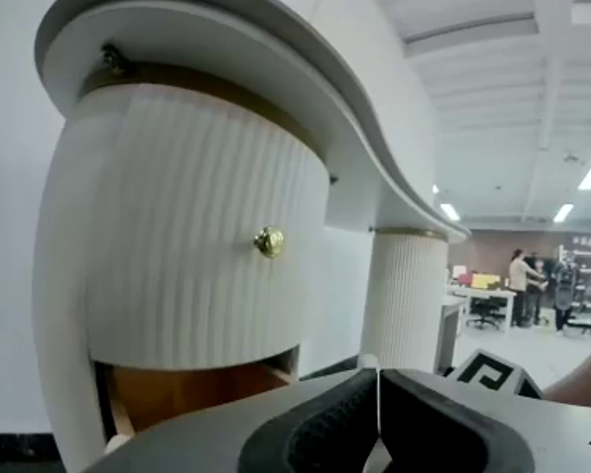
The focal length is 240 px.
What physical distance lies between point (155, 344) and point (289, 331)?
128mm

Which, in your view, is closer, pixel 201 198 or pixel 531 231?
pixel 201 198

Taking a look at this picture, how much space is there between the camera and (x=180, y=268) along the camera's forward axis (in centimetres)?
17.9

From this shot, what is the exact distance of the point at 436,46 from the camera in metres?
1.452

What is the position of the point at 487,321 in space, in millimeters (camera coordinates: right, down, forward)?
(3520, 1624, 3323)

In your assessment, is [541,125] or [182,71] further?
[541,125]

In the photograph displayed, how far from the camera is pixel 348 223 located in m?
0.775

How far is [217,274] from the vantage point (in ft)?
0.639

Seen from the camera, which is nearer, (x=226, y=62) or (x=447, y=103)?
(x=226, y=62)

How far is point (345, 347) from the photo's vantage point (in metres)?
1.175

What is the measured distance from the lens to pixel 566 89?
1.159m

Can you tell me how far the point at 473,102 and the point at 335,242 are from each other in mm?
2487

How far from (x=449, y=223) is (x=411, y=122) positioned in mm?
1647

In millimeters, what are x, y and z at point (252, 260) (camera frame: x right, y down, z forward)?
(-38, 20, 212)

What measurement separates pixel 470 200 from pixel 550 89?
373.6cm

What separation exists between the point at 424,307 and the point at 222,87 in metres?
0.741

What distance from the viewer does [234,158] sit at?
20.0 centimetres

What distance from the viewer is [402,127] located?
1.654 meters

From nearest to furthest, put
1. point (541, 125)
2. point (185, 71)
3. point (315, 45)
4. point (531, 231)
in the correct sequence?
point (315, 45)
point (185, 71)
point (541, 125)
point (531, 231)

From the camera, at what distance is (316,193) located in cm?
28.2

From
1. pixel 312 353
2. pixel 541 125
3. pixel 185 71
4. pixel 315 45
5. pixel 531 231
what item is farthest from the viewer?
pixel 531 231

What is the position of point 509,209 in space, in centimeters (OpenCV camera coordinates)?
(510.5, -78.5, 427.0)
